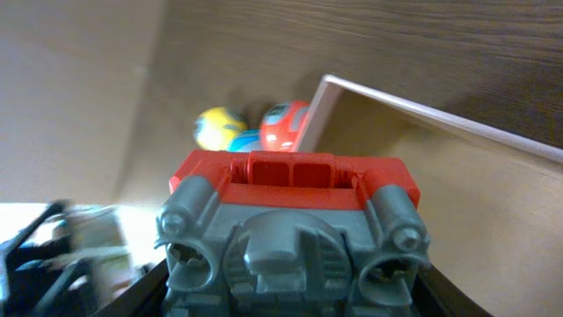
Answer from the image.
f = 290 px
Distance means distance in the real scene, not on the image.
- How much is the distance from the spot at pixel (318,178) to the spot at pixel (167,156)?
- 538 mm
- Estimate how far from the lens the spot at pixel (131,133) is.
- 787 mm
- What is the true 3D distance from the spot at pixel (542,106) to the spot at pixel (42,232)?
- 439 mm
